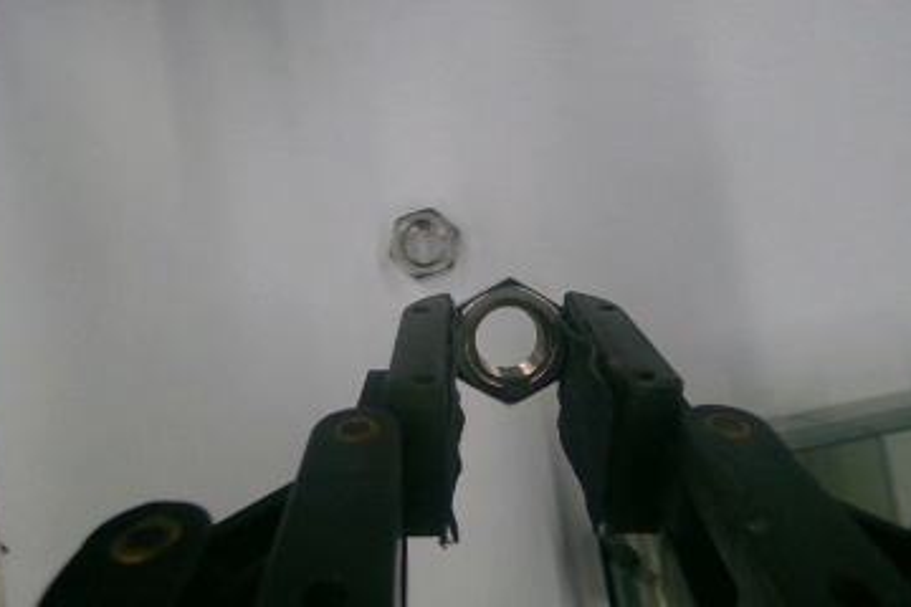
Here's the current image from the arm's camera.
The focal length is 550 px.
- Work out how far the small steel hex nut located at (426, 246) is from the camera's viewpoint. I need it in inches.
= 7.1
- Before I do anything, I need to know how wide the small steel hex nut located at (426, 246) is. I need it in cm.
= 2.1
